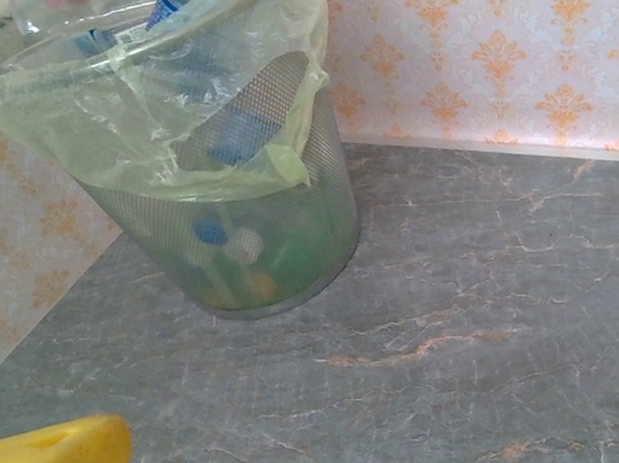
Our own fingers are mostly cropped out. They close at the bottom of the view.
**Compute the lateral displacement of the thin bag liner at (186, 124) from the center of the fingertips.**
left by 11.5 centimeters

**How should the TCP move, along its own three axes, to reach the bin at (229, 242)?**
left by 12.4 centimeters; down by 9.5 centimeters; forward by 30.3 centimeters

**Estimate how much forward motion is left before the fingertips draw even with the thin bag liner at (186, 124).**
roughly 23.0 centimeters

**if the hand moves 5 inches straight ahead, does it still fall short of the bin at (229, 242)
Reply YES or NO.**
YES

